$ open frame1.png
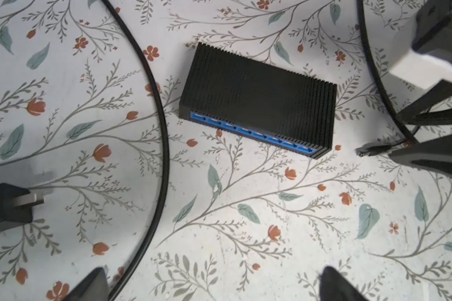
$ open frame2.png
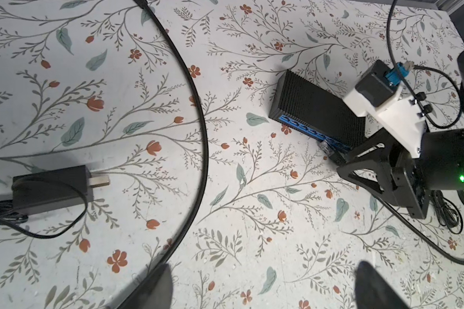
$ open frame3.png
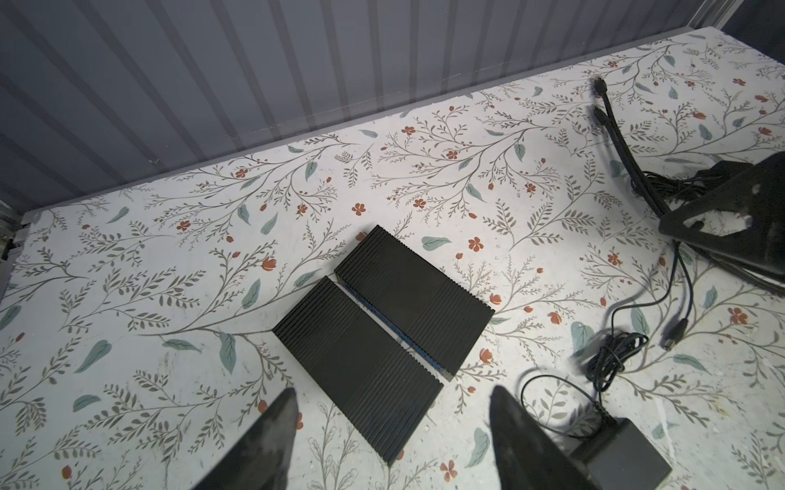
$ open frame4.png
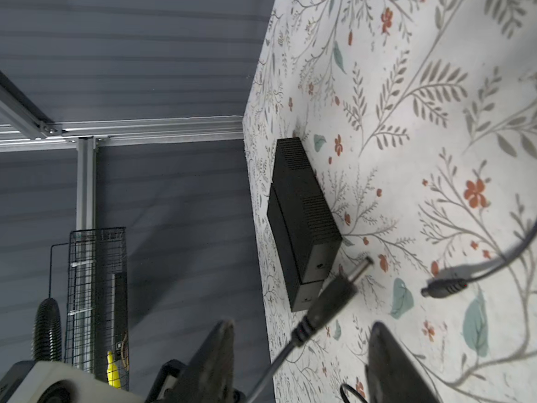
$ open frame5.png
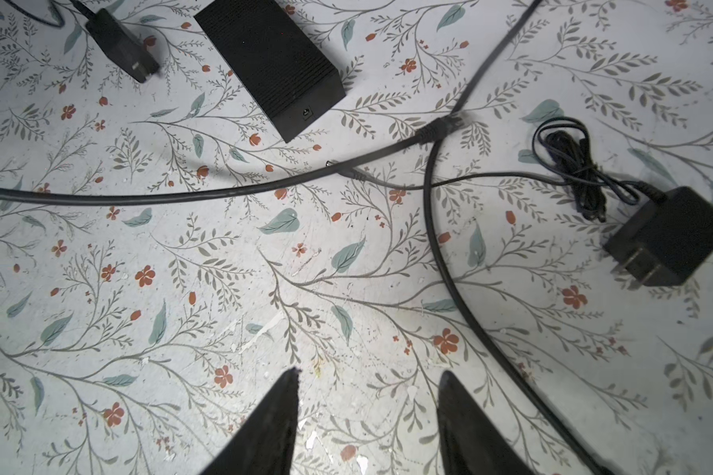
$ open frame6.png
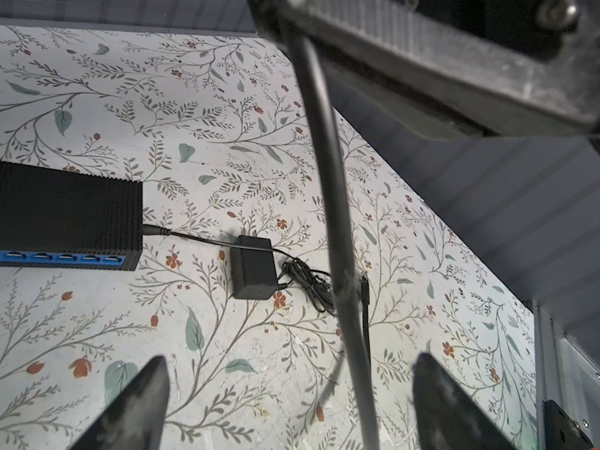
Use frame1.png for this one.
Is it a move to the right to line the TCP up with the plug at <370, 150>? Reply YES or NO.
YES

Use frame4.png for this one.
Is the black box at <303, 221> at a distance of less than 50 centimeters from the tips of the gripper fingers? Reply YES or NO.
YES

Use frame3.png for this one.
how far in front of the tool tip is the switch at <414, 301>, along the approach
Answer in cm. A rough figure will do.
14

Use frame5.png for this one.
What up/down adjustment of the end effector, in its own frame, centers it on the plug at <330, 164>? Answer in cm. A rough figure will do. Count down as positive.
-4

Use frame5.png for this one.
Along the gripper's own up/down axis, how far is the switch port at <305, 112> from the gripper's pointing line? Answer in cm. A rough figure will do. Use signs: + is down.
-7

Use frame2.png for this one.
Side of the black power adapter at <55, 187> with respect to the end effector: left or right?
left

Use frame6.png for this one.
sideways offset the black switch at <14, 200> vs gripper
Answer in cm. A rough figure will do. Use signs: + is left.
19

